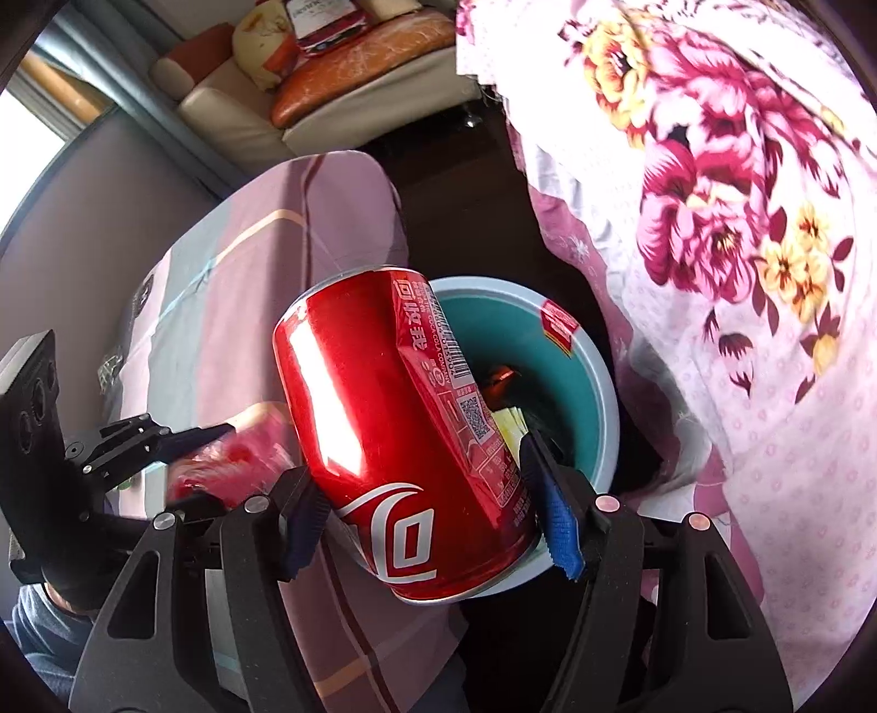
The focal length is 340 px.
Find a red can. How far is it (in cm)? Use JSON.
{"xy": [400, 439], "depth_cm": 8.6}
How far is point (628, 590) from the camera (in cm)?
4.5
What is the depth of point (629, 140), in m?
0.170
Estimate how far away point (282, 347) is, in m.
0.100
